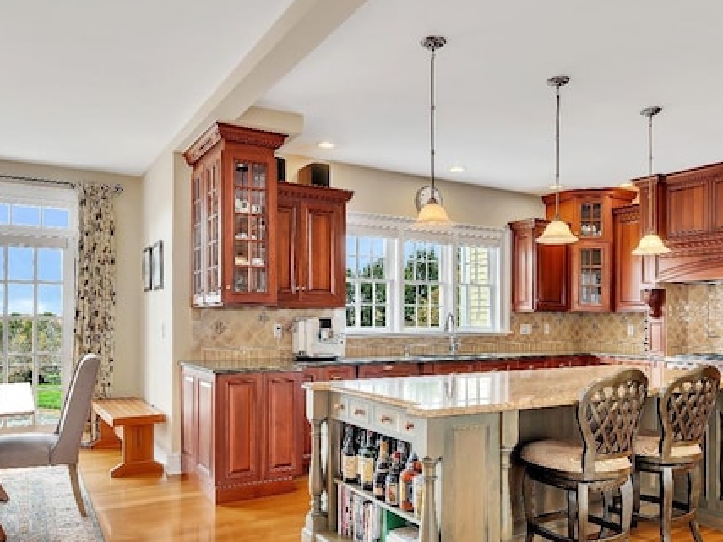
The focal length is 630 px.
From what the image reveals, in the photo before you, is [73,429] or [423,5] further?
[73,429]

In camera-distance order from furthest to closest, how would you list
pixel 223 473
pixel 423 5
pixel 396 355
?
pixel 396 355
pixel 223 473
pixel 423 5

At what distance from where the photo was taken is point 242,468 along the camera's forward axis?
423 cm

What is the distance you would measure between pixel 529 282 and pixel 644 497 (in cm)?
358

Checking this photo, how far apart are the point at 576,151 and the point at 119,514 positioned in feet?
14.7

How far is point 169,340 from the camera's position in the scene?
4.95 metres

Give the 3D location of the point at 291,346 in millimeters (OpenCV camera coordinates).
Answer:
(-610, 668, 5471)

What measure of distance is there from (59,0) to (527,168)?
169 inches

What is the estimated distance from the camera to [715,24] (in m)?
3.10

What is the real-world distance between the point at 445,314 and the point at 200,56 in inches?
156

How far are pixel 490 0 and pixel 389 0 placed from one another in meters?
0.46

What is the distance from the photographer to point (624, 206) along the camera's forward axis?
681 cm

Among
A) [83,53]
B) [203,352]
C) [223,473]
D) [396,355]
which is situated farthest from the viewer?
[396,355]

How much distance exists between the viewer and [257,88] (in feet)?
12.0

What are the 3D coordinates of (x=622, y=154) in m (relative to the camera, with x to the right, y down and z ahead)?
(2.29, -1.02, 5.53)

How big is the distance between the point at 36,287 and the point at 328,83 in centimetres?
364

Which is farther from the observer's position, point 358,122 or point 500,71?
point 358,122

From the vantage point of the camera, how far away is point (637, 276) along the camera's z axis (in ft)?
21.5

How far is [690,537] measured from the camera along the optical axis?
3476 mm

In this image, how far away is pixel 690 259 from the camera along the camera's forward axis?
5.88 m

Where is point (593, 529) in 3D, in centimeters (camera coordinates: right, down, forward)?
(132, 147, 348)

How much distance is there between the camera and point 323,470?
327 centimetres

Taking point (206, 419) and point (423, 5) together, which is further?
point (206, 419)
